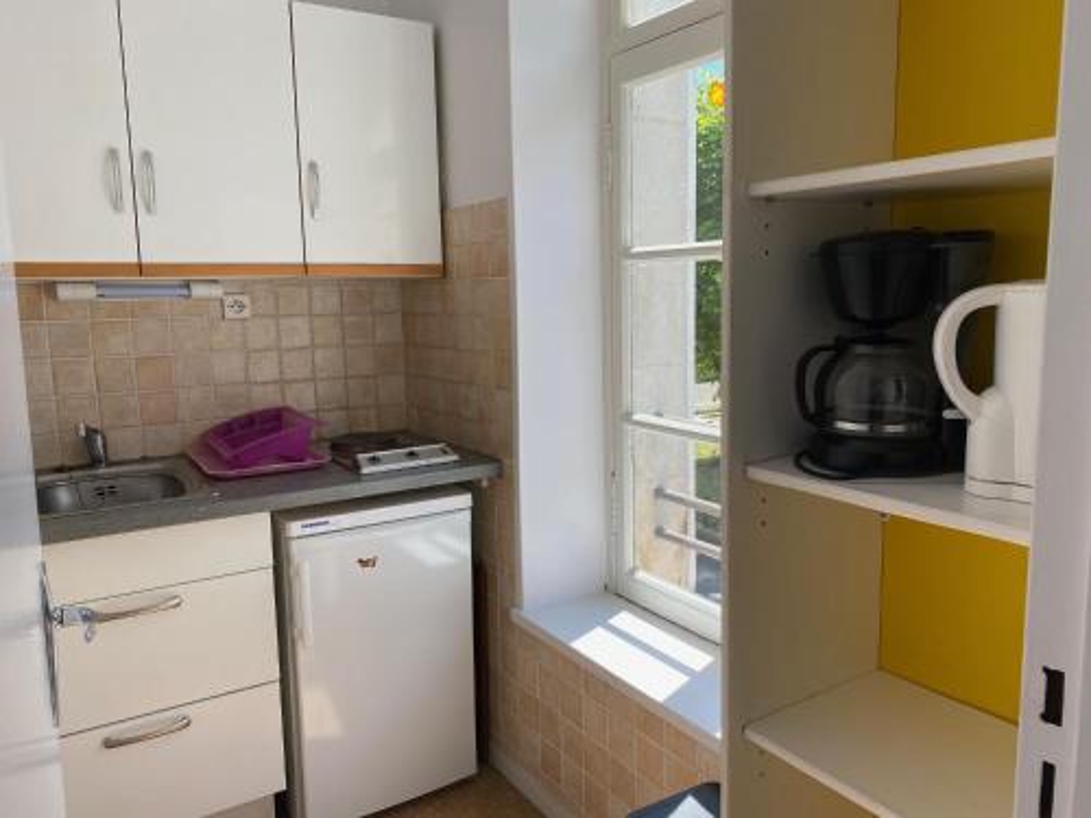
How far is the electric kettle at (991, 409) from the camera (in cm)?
94.5
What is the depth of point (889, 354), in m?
1.10
